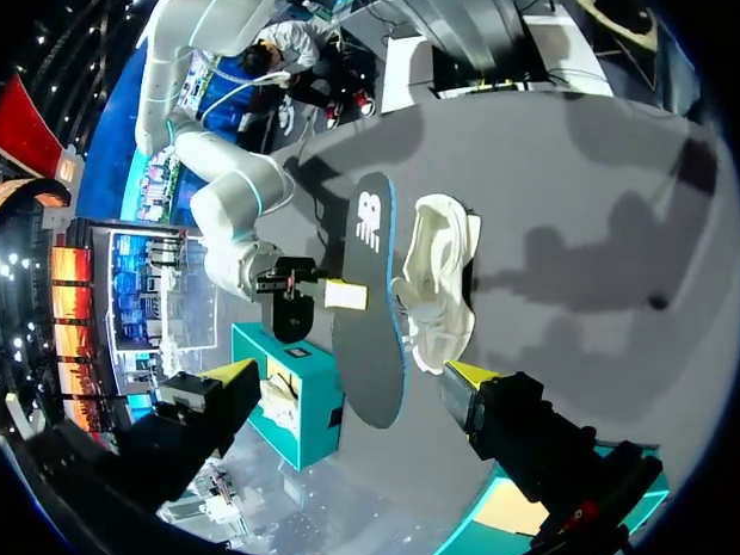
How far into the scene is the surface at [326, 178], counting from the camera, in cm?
64cm
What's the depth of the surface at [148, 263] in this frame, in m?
4.20m
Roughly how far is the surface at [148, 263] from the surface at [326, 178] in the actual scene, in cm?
616cm
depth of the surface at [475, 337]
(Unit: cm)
40cm
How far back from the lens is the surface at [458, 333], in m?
0.38m
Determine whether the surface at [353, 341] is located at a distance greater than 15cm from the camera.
yes
